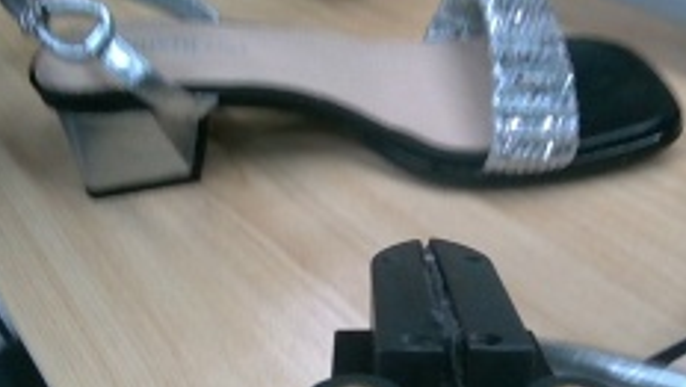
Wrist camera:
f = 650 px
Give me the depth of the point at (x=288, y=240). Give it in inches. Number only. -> 9
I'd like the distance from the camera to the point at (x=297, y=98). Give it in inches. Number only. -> 10
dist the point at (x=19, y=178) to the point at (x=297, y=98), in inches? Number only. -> 5
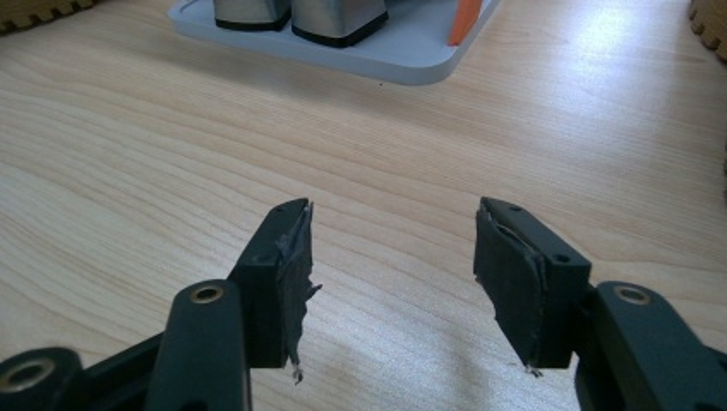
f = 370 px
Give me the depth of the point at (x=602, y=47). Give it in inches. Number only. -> 9
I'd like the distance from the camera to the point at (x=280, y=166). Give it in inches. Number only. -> 8
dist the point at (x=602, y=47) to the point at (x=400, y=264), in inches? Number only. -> 8
